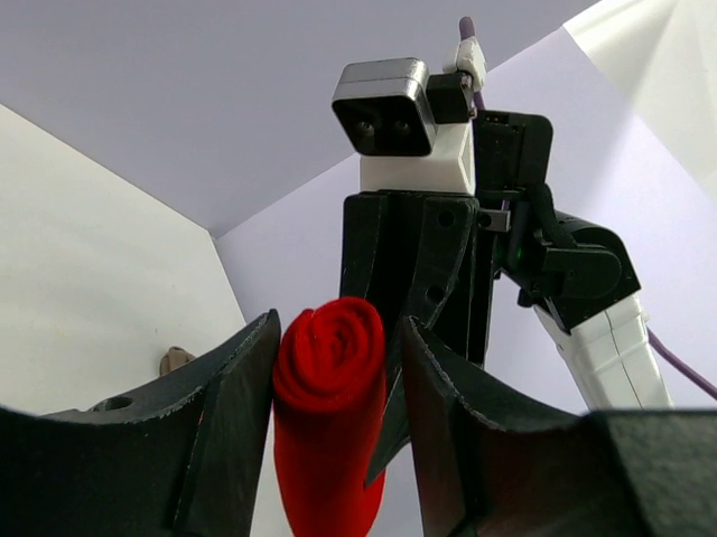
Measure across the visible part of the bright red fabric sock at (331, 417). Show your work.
Real span ≈ 3.3 cm
Opposite edges: (275, 417), (381, 417)
Span in pixels = 381 − 275 = 106 px
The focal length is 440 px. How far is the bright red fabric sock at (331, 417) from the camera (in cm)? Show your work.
Depth = focal length × real span / span in pixels = 440 × 3.3 / 106 = 13.7 cm
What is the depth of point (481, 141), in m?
0.256
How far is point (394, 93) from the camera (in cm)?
18.3
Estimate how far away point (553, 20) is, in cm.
86.0
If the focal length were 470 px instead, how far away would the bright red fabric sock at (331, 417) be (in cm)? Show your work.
Depth = focal length × real span / span in pixels = 470 × 3.3 / 106 = 14.6 cm
